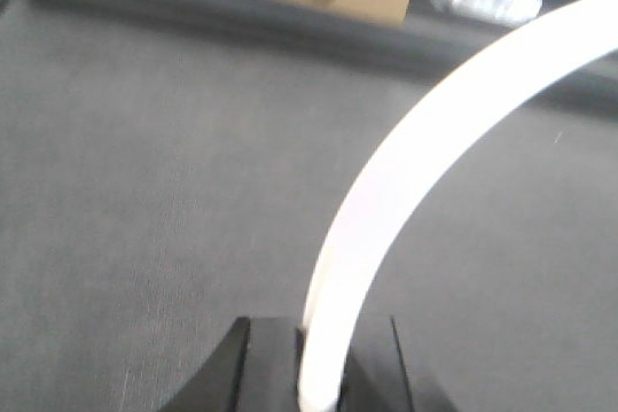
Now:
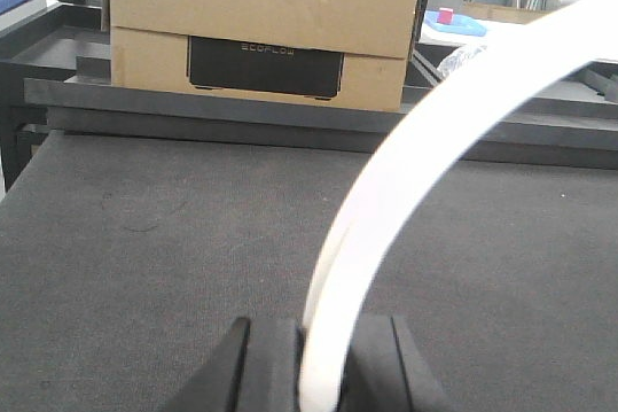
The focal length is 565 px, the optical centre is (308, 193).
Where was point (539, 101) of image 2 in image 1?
hidden
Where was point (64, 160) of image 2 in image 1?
[27, 30]
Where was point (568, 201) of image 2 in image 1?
[561, 145]
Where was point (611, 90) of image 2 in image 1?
hidden
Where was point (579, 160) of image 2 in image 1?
[579, 102]
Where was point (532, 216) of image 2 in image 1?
[524, 156]
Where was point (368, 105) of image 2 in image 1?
[371, 13]
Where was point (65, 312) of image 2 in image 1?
[17, 203]
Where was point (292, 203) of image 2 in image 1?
[278, 112]
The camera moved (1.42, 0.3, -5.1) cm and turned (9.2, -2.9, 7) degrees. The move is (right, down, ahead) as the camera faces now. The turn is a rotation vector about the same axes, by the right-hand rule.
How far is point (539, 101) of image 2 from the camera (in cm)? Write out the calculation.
In image 1: hidden, so can't triangulate
Depth ≈ 114.0 cm
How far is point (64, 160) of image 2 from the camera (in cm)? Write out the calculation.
In image 1: (27, 30)
Lens distortion: small
Without the rotation = (27, 30) rotated by (-9.2, 2.9, -7) degrees = (57, 159)
Disparity in x = 57 − 64 = -7 px, too small to triangulate
Depth ≈ 79.1 cm
